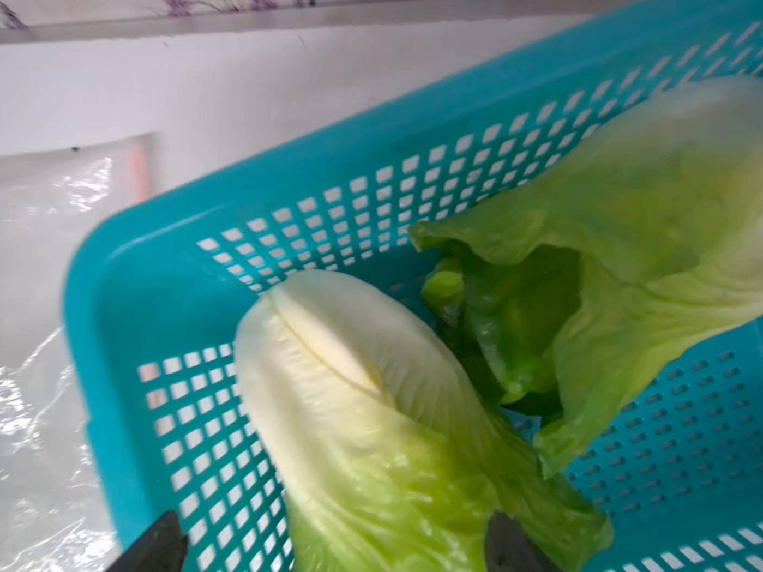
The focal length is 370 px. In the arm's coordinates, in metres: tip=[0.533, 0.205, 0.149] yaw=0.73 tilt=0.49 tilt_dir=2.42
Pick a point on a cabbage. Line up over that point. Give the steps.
Cabbage: pixel (397, 462)
Spot straight below the gripper: (340, 465)
Error right in the picture ≈ 0.022 m
Error up in the picture ≈ 0.003 m
Picture right, in the arm's axes = (cos(yaw), sin(yaw)) = (cos(0.73), sin(0.73)) = (0.745, 0.667)
Picture up, in the arm's axes = (-sin(yaw), cos(yaw)) = (-0.667, 0.745)
Move = error right * picture right + error up * picture up = 0.022 * (0.745, 0.667) + 0.003 * (-0.667, 0.745) = (0.014, 0.017) m
Goal = tip + move = (0.533, 0.205) + (0.014, 0.017) = (0.547, 0.222) m
Length of the move = sqrt(0.014^2 + 0.017^2) = 0.022 m
Lined up before the move (within 0.02 m)? 0.022 >= 0.02, so no
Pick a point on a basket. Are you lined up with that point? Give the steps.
Basket: pixel (716, 471)
Spot straight below the gripper: (340, 465)
Error right in the picture ≈ 0.213 m
Error up in the picture ≈ -0.026 m
Picture right, in the arm's axes = (cos(yaw), sin(yaw)) = (cos(0.73), sin(0.73)) = (0.745, 0.667)
Picture up, in the arm's axes = (-sin(yaw), cos(yaw)) = (-0.667, 0.745)
Move = error right * picture right + error up * picture up = 0.213 * (0.745, 0.667) + (-0.026) * (-0.667, 0.745) = (0.176, 0.123) m
Goal = tip + move = (0.533, 0.205) + (0.176, 0.123) = (0.709, 0.328) m
Length of the move = sqrt(0.176^2 + 0.123^2) = 0.215 m
Lined up (within 0.02 m)? 0.215 >= 0.02, so no
